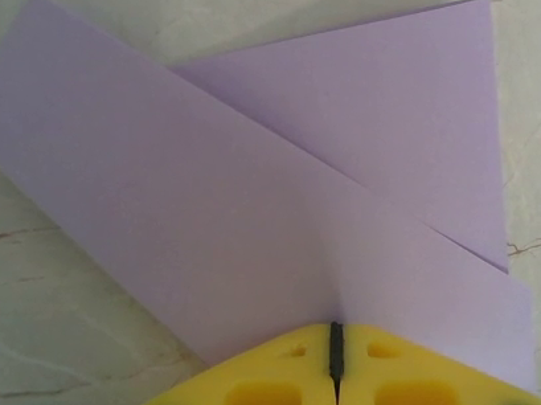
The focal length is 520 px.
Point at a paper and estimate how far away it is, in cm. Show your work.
Location: (241, 240)
Edge pixels: (190, 345), (303, 150)
Span in the image = √((303 - 190)² + (345 - 150)²) = 225 px
Actual span ≈ 3.6 cm
Distance from the camera = focal length · actual span / span in the image = 520 · 3.6 / 225 = 8.3 cm
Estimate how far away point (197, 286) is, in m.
0.080
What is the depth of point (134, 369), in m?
0.078
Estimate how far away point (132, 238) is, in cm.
7.5
